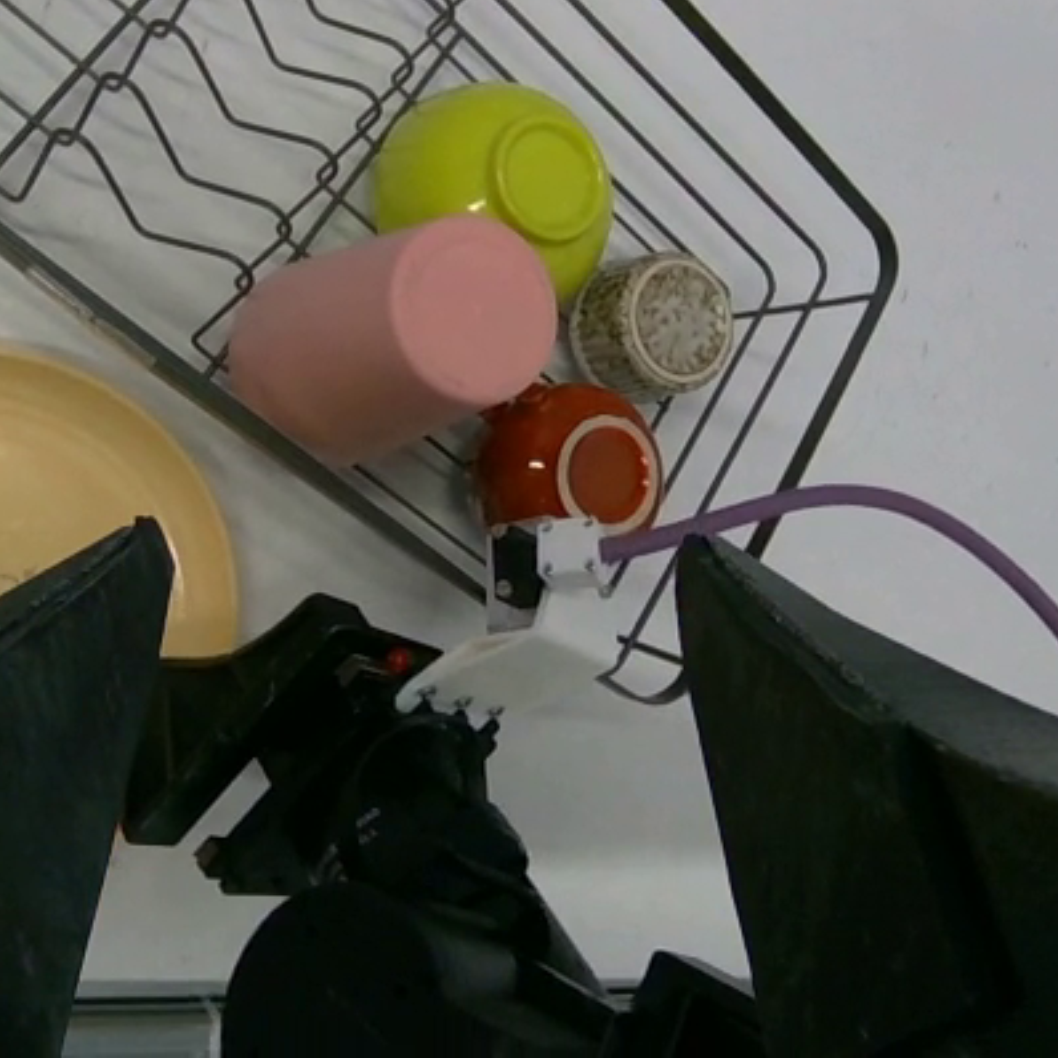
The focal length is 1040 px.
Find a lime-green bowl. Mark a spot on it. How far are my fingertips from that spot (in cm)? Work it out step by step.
Where the fingertips would meet: at (420, 550), depth ≈ 14.9 cm
Lime-green bowl: at (503, 152), depth ≈ 41.8 cm
Forward = object depth - fingertip depth = 41.8 - 14.9 = 26.9 cm
Right of the fingertips ≈ 2.3 cm
Down from the fingertips ≈ -12.8 cm
Straight-line distance = sqrt(forward^2 + right^2 + down^2) = sqrt(26.9^2 + 2.3^2 + (-12.8)^2) = 29.9 cm
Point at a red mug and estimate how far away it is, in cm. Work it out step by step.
Location: (567, 447)
Opposite edges: (477, 458), (657, 458)
Span in the image = 657 - 477 = 180 px
True span ≈ 7.6 cm
Distance from the camera = focal length * true span / span in the image = 1040 * 7.6 / 180 = 43.9 cm
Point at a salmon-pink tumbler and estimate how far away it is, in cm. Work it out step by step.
Location: (368, 346)
Opposite edges: (361, 243), (425, 435)
Span in the image = sqrt((425 - 361)^2 + (435 - 243)^2) = 202 px
True span ≈ 6.7 cm
Distance from the camera = focal length * true span / span in the image = 1040 * 6.7 / 202 = 34.5 cm
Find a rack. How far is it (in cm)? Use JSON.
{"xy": [136, 19], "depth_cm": 43.1}
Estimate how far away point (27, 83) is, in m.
0.414
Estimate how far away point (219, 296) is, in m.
0.444
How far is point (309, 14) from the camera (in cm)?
46.9
